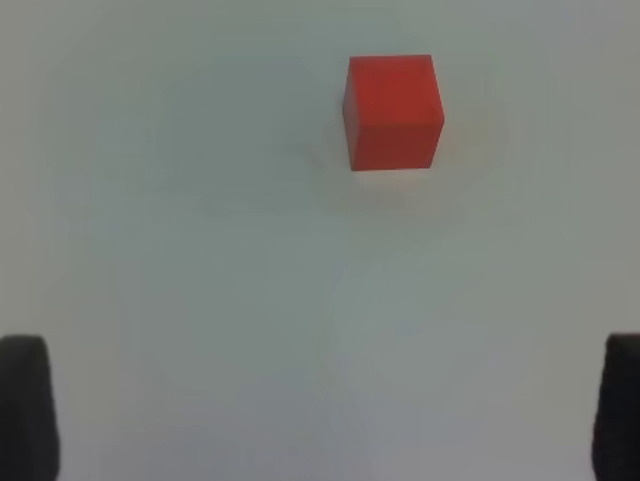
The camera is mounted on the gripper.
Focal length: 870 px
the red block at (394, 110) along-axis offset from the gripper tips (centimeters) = 26.2
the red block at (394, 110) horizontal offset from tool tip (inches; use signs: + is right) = 1.4
